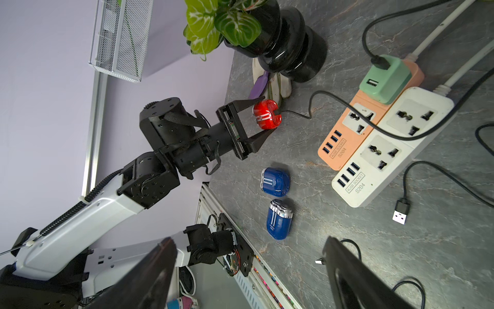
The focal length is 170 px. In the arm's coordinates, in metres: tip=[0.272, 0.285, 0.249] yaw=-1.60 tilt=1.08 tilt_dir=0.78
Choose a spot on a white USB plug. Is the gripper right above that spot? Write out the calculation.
White USB plug: at (400, 214)
Spot straight below the gripper: (391, 212)
Offset right in the image ≈ 0.011 m
Offset up in the image ≈ -0.001 m
Image right, in the arm's axes = (cos(yaw), sin(yaw)) = (cos(-1.60), sin(-1.60)) = (-0.029, -1.000)
Image up, in the arm's axes = (-sin(yaw), cos(yaw)) = (1.000, -0.029)
Move = offset right × image right + offset up × image up = 0.011 × (-0.029, -1.000) + (-0.001) × (1.000, -0.029) = (-0.001, -0.011) m
New position = tip + move = (0.272, 0.285) + (-0.001, -0.011) = (0.271, 0.274) m
Distance to move = √((-0.001)² + (-0.011)²) = 0.011 m
Lined up (within 0.02 m)? 0.011 < 0.02, so yes
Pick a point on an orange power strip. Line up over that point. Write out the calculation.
Orange power strip: at (347, 128)
Spot straight below the gripper: (391, 212)
Offset right in the image ≈ -0.031 m
Offset up in the image ≈ 0.111 m
Image right, in the arm's axes = (cos(yaw), sin(yaw)) = (cos(-1.60), sin(-1.60)) = (-0.029, -1.000)
Image up, in the arm's axes = (-sin(yaw), cos(yaw)) = (1.000, -0.029)
Move = offset right × image right + offset up × image up = -0.031 × (-0.029, -1.000) + 0.111 × (1.000, -0.029) = (0.112, 0.028) m
New position = tip + move = (0.272, 0.285) + (0.112, 0.028) = (0.384, 0.313) m
Distance to move = √(0.112² + 0.028²) = 0.115 m
Lined up already (within 0.02 m)? 0.115 ≥ 0.02, so no
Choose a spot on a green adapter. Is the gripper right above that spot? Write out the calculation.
Green adapter: at (385, 80)
Spot straight below the gripper: (391, 212)
Offset right in the image ≈ 0.031 m (measured parallel to the ground, though from here the point appears left of the landing spot)
Offset up in the image ≈ 0.141 m
Image right, in the arm's axes = (cos(yaw), sin(yaw)) = (cos(-1.60), sin(-1.60)) = (-0.029, -1.000)
Image up, in the arm's axes = (-sin(yaw), cos(yaw)) = (1.000, -0.029)
Move = offset right × image right + offset up × image up = 0.031 × (-0.029, -1.000) + 0.141 × (1.000, -0.029) = (0.140, -0.035) m
New position = tip + move = (0.272, 0.285) + (0.140, -0.035) = (0.412, 0.250) m
Distance to move = √(0.140² + (-0.035)²) = 0.144 m
Lined up (within 0.02 m)? 0.144 ≥ 0.02, so no
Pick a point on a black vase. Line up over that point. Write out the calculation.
Black vase: at (289, 45)
Spot straight below the gripper: (391, 212)
Offset right in the image ≈ -0.084 m
Offset up in the image ≈ 0.249 m
Image right, in the arm's axes = (cos(yaw), sin(yaw)) = (cos(-1.60), sin(-1.60)) = (-0.029, -1.000)
Image up, in the arm's axes = (-sin(yaw), cos(yaw)) = (1.000, -0.029)
Move = offset right × image right + offset up × image up = -0.084 × (-0.029, -1.000) + 0.249 × (1.000, -0.029) = (0.251, 0.077) m
New position = tip + move = (0.272, 0.285) + (0.251, 0.077) = (0.523, 0.362) m
Distance to move = √(0.251² + 0.077²) = 0.263 m
Lined up already (within 0.02 m)? 0.263 ≥ 0.02, so no
